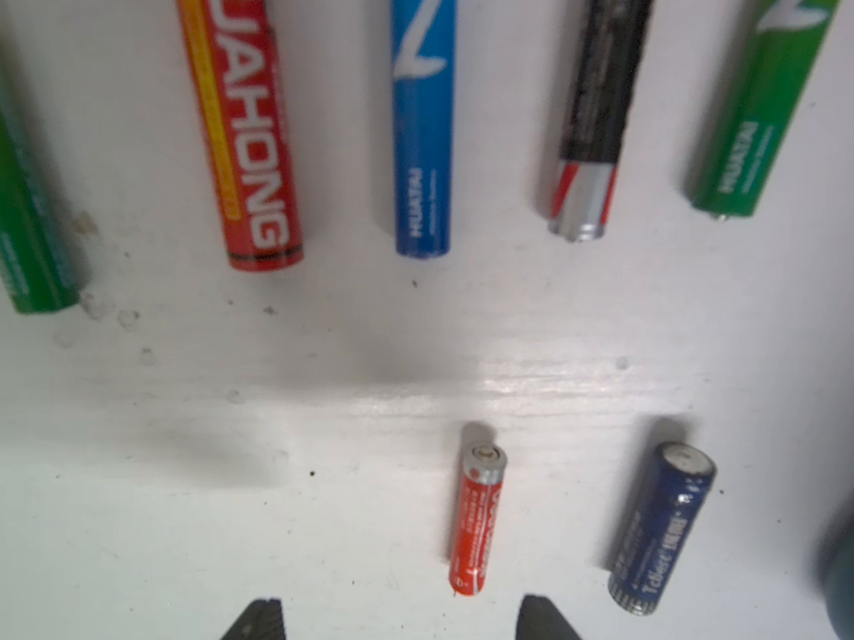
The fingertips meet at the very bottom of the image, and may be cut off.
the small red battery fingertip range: 3 centimetres
